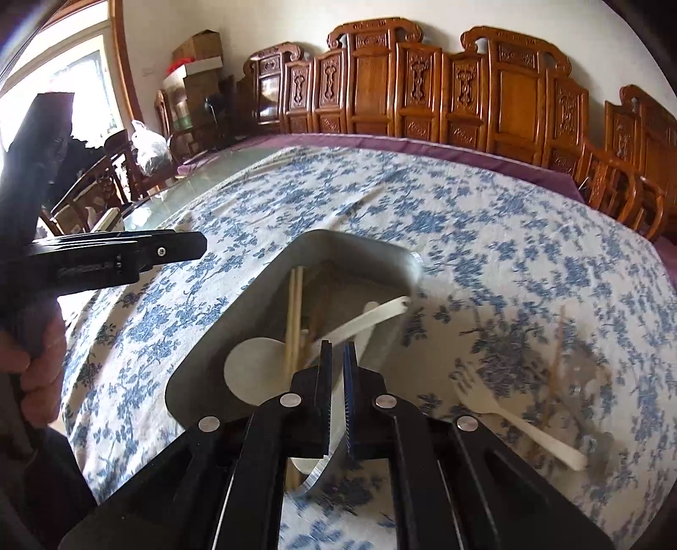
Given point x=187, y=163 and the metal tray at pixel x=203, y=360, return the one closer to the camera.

metal tray at pixel x=203, y=360

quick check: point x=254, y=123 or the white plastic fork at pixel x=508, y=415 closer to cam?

white plastic fork at pixel x=508, y=415

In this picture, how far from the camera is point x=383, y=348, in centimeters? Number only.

20.4

